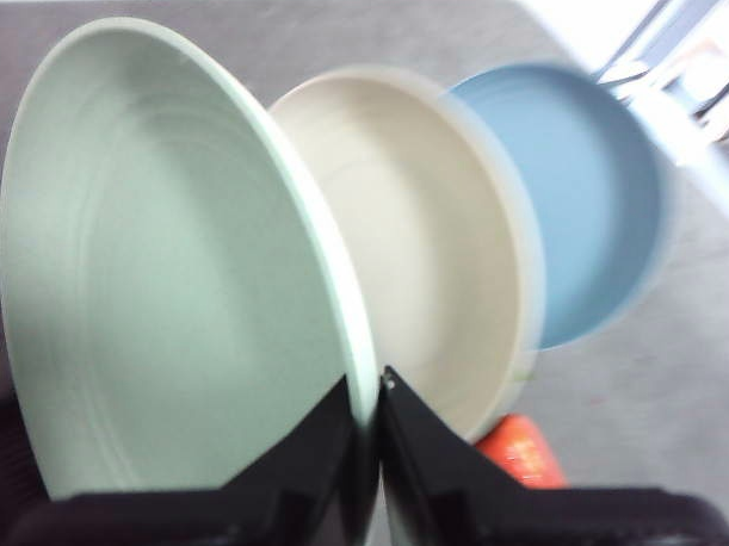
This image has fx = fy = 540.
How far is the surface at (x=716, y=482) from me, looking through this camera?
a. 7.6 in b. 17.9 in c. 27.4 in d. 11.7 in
b. 17.9 in
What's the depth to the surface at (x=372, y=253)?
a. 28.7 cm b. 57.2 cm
a. 28.7 cm
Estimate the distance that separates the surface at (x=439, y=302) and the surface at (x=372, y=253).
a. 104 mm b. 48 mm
b. 48 mm
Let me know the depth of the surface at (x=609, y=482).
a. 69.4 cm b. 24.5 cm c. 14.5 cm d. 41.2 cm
d. 41.2 cm
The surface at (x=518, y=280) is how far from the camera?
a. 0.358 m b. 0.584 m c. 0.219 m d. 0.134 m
c. 0.219 m
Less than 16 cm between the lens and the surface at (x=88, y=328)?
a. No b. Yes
a. No
